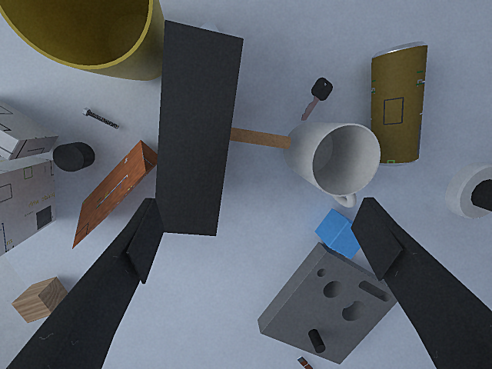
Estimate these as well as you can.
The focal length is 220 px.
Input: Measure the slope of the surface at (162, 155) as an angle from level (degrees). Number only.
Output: 0
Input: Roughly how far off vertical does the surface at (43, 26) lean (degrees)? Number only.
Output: 4
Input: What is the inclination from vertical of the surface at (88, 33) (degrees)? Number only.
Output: 6
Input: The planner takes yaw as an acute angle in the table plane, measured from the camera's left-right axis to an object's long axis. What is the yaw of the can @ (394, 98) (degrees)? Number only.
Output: 80
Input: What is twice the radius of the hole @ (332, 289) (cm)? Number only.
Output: 3
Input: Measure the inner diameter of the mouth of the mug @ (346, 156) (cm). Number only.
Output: 7
